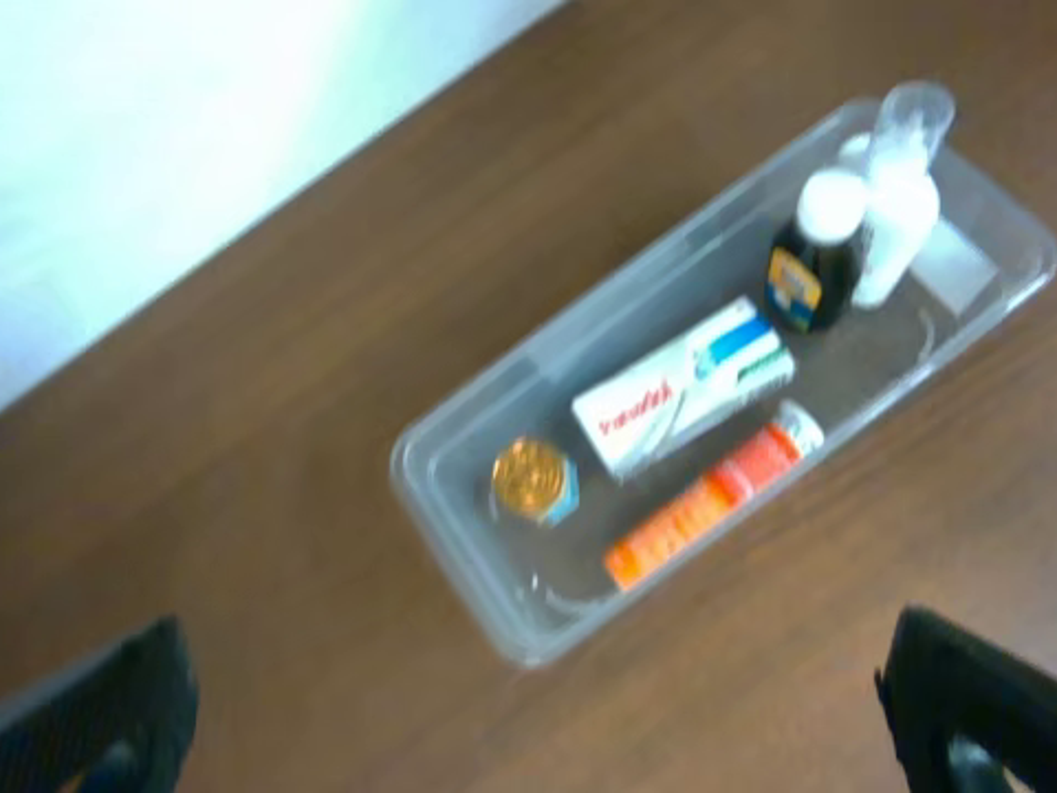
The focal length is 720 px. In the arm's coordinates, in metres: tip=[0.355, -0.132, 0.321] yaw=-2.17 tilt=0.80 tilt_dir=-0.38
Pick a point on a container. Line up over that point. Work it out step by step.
Container: at (527, 573)
Where the gripper would land: (667, 640)
Offset right in the image: about -0.081 m
Offset up in the image: about 0.037 m
Image right, in the arm's axes = (cos(yaw), sin(yaw)) = (cos(-2.17), sin(-2.17)) = (-0.564, -0.826)
Image up, in the arm's axes = (-sin(yaw), cos(yaw)) = (0.826, -0.564)
Move = offset right * image right + offset up * image up = -0.081 * (-0.564, -0.826) + 0.037 * (0.826, -0.564) = (0.076, 0.046) m
Target = tip + move = (0.355, -0.132) + (0.076, 0.046) = (0.431, -0.086) m
Length of the move = sqrt(0.076^2 + 0.046^2) = 0.089 m
Lined up before the move (within 0.02 m)? 0.089 >= 0.02, so no
